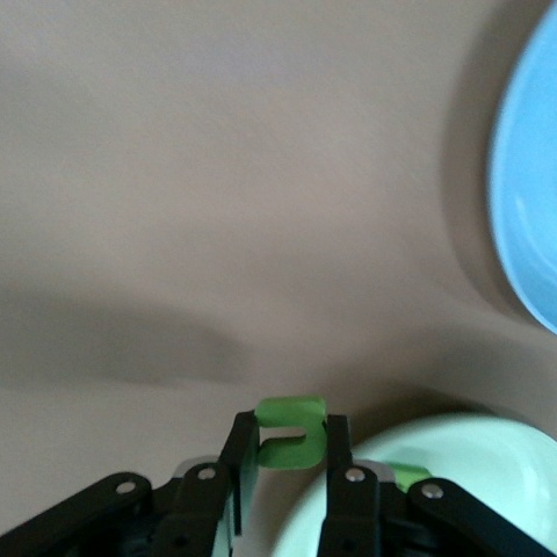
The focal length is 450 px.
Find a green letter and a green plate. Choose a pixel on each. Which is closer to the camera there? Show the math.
Green letter: at (290, 412), depth ≈ 15.8 cm
Green plate: at (491, 476), depth ≈ 27.2 cm
Depths: 15.8 < 27.2
Closer to the camera: green letter
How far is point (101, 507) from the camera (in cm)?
10.1
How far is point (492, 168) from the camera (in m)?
0.208
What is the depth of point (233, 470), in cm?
12.3
